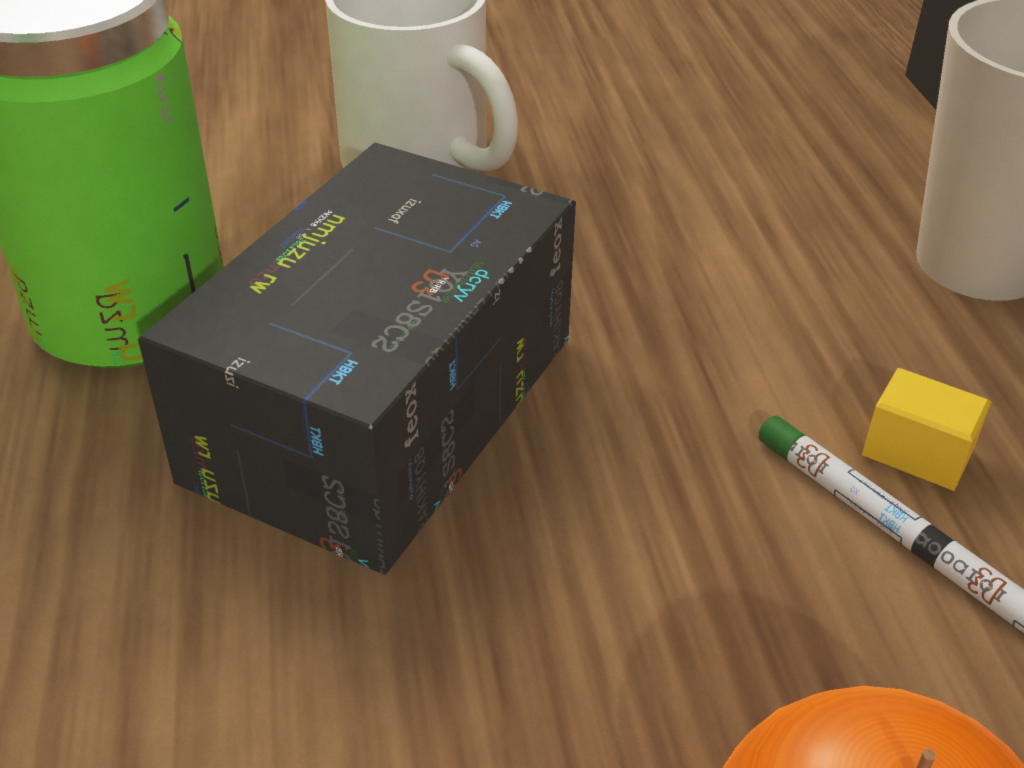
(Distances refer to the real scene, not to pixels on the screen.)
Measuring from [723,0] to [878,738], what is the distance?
0.53 metres

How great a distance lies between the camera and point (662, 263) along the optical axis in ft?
1.65

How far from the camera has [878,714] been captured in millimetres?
259

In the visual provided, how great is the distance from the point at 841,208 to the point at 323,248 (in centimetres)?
25.1

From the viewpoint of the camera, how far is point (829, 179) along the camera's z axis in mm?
552

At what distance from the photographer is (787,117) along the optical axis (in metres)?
0.59

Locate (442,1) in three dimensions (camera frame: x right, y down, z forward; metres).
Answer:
(-0.031, -0.172, 0.544)

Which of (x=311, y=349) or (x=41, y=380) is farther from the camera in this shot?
(x=41, y=380)

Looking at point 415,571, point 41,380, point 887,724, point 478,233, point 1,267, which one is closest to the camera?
point 887,724

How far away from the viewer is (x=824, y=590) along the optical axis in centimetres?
37.3

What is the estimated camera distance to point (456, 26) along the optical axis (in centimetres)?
49.5

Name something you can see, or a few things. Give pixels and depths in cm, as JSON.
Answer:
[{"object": "box", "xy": [364, 350], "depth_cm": 35.8}]

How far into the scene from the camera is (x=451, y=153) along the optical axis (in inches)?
20.87

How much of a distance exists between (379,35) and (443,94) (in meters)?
0.04

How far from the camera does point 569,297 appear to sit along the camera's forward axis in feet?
1.47

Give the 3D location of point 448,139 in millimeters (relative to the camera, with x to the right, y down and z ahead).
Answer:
(-28, -106, 527)

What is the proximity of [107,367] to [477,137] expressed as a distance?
0.639ft

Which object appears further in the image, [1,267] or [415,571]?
[1,267]
